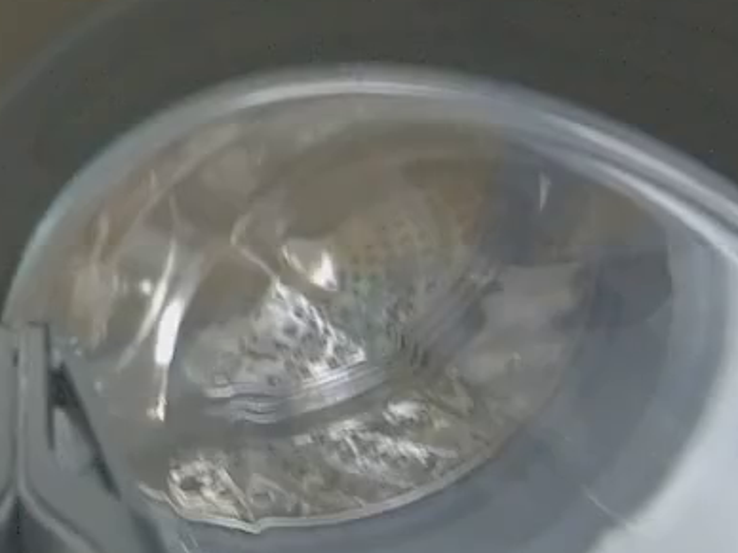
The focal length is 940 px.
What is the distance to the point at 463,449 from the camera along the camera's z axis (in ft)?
1.721

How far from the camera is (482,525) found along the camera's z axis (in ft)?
1.726

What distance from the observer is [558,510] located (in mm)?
517

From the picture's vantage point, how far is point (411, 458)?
20.69 inches

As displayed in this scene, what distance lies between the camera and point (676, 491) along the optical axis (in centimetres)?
51.8
